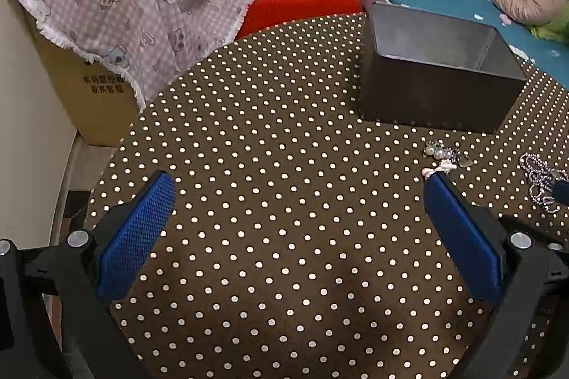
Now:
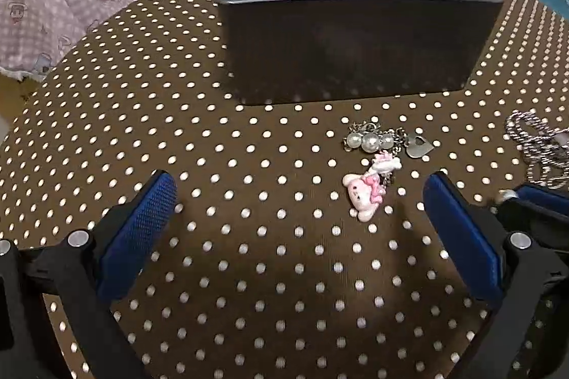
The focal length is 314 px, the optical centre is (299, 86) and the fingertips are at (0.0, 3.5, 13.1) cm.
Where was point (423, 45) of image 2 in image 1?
[475, 100]
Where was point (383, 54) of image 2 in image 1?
[445, 102]
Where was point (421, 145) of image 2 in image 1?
[466, 160]
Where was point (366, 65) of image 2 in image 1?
[433, 107]
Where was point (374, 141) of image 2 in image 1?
[441, 152]
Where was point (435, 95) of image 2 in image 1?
[477, 134]
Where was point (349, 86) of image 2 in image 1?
[427, 119]
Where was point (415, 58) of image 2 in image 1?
[465, 108]
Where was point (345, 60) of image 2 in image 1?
[420, 101]
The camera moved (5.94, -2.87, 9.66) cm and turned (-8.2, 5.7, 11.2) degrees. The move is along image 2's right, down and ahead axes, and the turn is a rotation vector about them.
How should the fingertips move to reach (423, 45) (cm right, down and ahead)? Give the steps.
Match in image 1: (475, 100)
Lens distortion: large, but it has little effect on this depth
With the camera's turn undone = (475, 100) rotated by (8.2, -5.7, -11.2) degrees = (433, 25)
Parallax in y = 25 − 45 = -20 px
Pixels from centre = 25 − 86 = -61 px
Depth = (focal length × move down − pixels from centre × move ahead) / parallax = (314 × (-2.87) − (-61) × 9.66) / (-20) = (-901.18 − (-589.26)) / (-20) = -311.92 / (-20) = 15.6 cm
Right of the camera ≈ 6.6 cm
Down from the camera ≈ -2.2 cm
From the fingertips = (right, down, depth) − fingertips = (6.6, -2.2, 15.6) − (0.0, 3.5, 13.1) = (6.6, -5.7, 2.5) cm
Would closing now pinch that exact spot? no
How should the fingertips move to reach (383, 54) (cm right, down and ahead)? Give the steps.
Match in image 1: (445, 102)
Lens distortion: too large to triangulate
Estimated depth ≈ 15.2 cm
Right of the camera = (x − centre x) × depth / focal length = (383 − 299) × 15.2 / 314 = 4.1 cm
Down from the camera = (y − centre y) × depth / focal length = (54 − 86) × 15.2 / 314 = -1.5 cm
From the fingertips = (right, down, depth) − fingertips = (4.1, -1.5, 15.2) − (0.0, 3.5, 13.1) = (4.1, -5.0, 2.1) cm
Would closing now pinch that exact spot? no
